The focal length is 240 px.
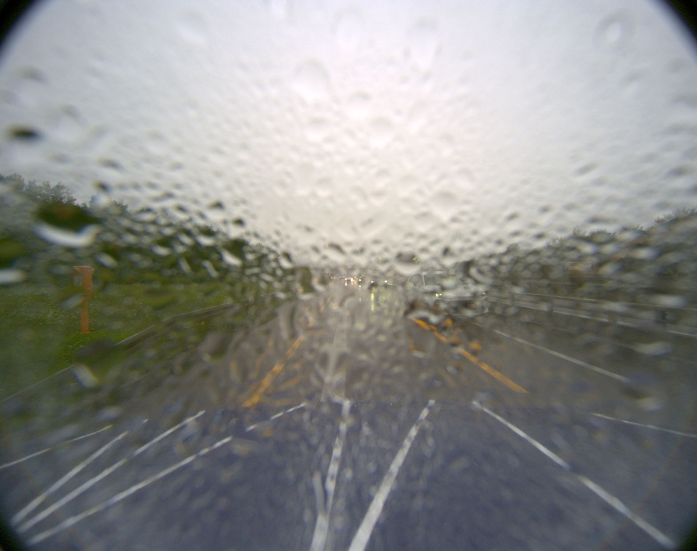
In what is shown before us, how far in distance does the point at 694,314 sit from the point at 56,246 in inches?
1919

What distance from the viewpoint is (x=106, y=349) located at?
6.03 m

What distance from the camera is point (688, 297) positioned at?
9104mm

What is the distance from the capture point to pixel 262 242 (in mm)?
62749

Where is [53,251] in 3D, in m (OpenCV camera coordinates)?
(-34.60, -3.13, 28.57)

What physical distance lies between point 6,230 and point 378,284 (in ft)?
120

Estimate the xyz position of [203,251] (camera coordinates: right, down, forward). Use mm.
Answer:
(-28610, -5270, 47881)

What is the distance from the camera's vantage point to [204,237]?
47128 mm

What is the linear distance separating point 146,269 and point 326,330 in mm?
39841

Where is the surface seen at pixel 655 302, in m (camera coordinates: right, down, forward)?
(12.77, 1.02, 10.22)

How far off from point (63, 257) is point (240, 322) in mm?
34789

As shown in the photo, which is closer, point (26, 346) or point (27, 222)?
point (26, 346)

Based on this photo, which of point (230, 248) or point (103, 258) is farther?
point (230, 248)

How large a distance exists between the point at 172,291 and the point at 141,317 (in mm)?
13263

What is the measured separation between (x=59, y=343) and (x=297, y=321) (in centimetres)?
610

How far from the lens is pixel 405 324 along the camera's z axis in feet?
26.2

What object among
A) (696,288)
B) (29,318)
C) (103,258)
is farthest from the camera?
(103,258)

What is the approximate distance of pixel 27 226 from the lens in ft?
82.2

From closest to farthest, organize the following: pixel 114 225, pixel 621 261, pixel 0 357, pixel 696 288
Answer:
pixel 0 357 < pixel 696 288 < pixel 621 261 < pixel 114 225

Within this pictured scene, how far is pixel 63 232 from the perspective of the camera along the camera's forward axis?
29.1 metres

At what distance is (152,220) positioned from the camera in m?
38.4

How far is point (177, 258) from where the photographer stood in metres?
39.7

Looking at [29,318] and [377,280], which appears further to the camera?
[377,280]
